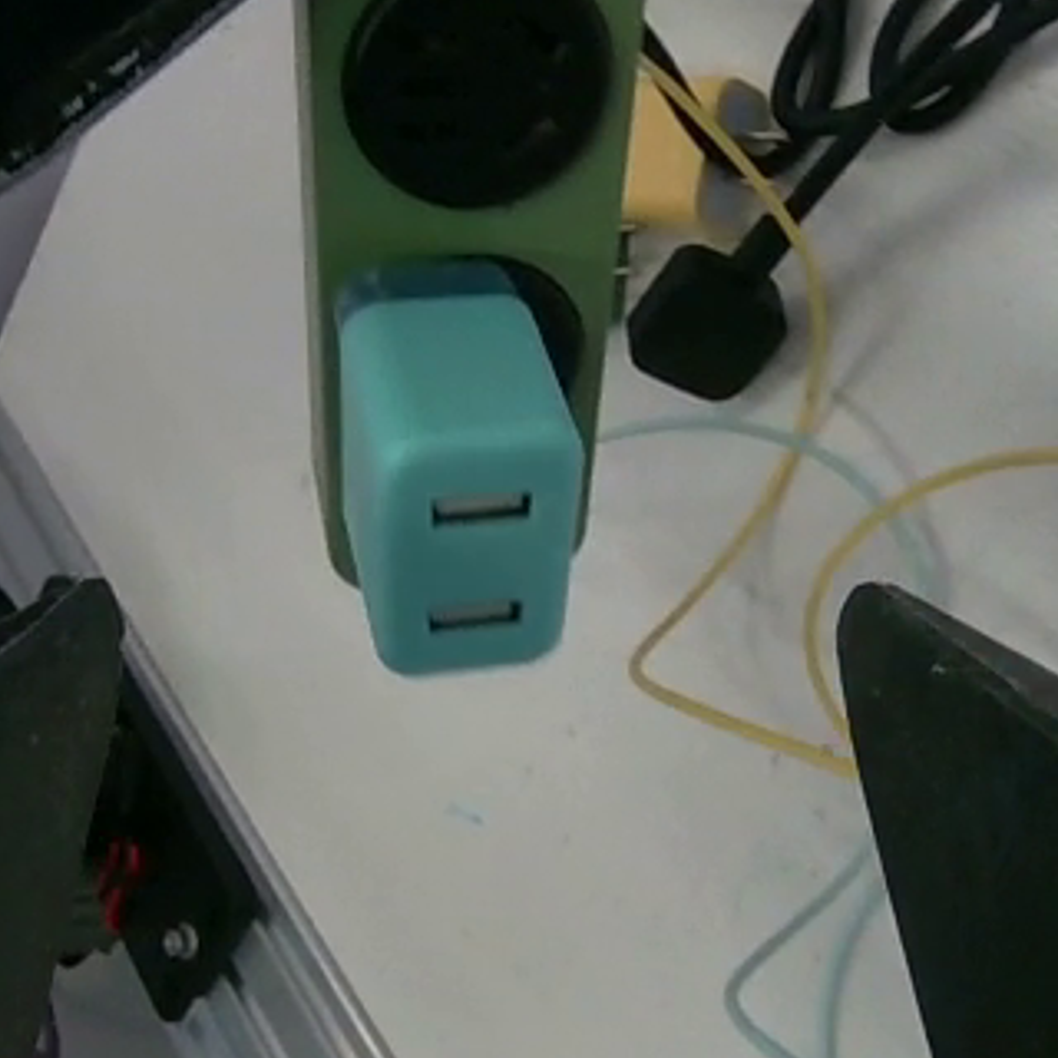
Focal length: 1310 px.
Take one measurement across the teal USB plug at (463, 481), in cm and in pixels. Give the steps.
Actual size ~ 5.5 cm
Edges: (441, 263), (482, 667)
Size in the image = sqrt((482 - 441)**2 + (667 - 263)**2) = 406 px
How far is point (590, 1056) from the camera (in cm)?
37.3
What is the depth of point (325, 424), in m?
0.184
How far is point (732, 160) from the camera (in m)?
0.346
